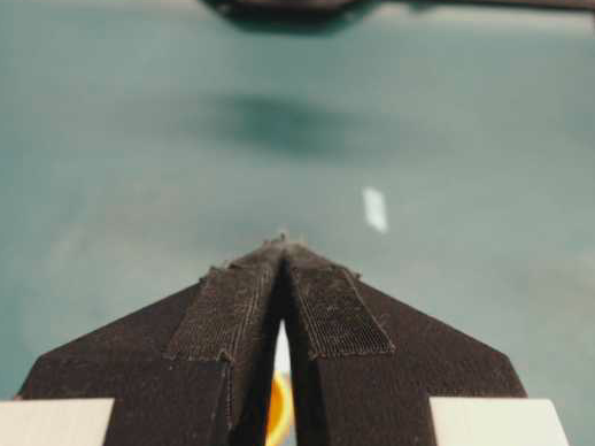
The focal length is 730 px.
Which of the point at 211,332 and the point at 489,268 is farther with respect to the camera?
the point at 489,268

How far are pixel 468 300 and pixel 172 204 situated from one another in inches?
8.55

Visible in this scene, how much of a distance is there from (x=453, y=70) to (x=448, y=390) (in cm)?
66.1

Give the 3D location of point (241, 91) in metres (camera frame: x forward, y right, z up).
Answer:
(0.643, -0.049, 0.115)

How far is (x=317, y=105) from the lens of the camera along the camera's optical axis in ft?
2.08

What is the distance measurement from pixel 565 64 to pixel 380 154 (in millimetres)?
248

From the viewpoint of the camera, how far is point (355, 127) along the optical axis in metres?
0.61

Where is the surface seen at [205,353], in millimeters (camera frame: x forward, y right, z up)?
(69, -9, -12)

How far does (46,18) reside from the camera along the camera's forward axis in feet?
2.29

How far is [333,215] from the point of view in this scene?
1.747ft

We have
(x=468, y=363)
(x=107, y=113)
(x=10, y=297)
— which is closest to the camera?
(x=468, y=363)

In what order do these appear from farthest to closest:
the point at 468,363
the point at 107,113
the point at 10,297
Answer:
the point at 107,113
the point at 10,297
the point at 468,363

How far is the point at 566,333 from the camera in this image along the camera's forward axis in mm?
464

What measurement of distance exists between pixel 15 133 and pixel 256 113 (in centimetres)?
19.5

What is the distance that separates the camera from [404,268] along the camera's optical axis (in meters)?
0.50

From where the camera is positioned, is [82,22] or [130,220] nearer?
[130,220]

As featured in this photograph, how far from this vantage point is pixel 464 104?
2.138ft

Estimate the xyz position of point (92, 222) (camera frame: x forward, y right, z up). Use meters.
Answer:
(0.506, -0.143, 0.000)

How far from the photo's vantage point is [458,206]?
1.809 feet

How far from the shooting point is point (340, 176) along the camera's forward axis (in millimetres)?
566

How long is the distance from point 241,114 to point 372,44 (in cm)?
17.6

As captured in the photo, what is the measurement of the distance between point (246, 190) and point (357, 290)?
1.515 feet

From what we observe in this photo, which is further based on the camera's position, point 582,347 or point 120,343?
point 582,347
